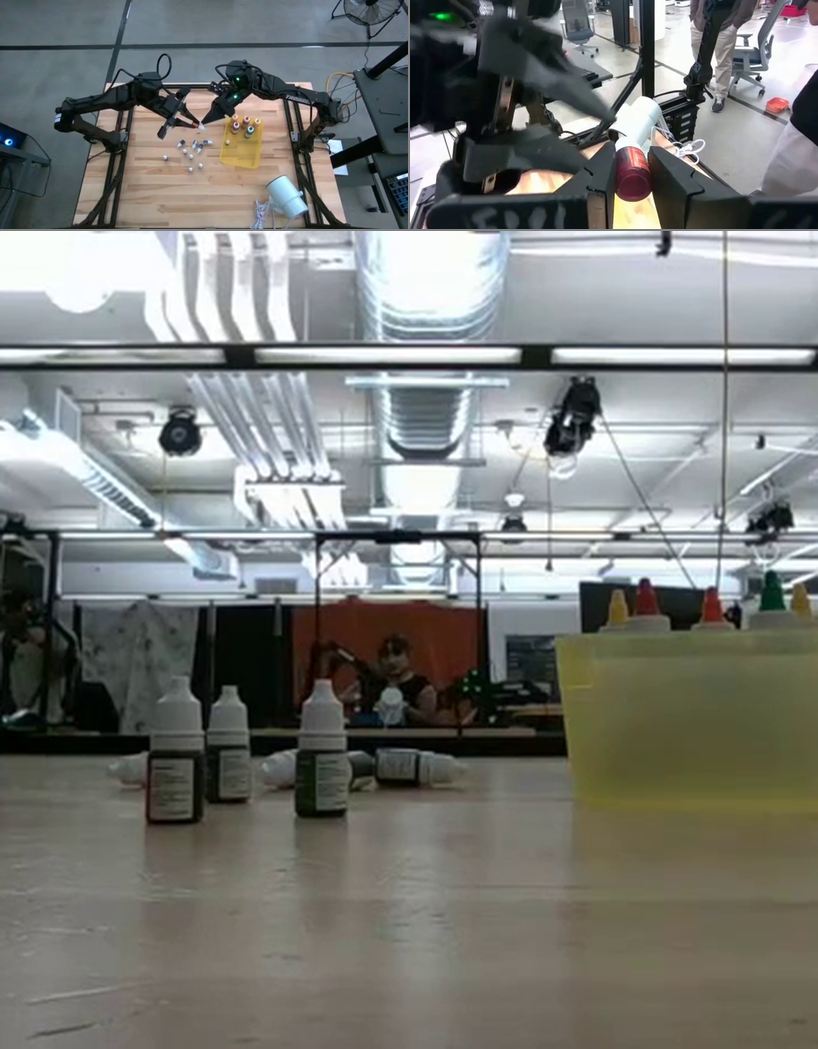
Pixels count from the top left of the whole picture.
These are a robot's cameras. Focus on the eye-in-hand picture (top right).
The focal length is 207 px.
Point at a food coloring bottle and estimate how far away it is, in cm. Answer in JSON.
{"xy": [632, 173], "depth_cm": 9.3}
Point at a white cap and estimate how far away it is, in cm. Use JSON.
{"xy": [637, 120], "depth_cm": 57.3}
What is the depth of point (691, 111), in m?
0.856
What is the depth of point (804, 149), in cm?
68.1
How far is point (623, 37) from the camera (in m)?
4.059
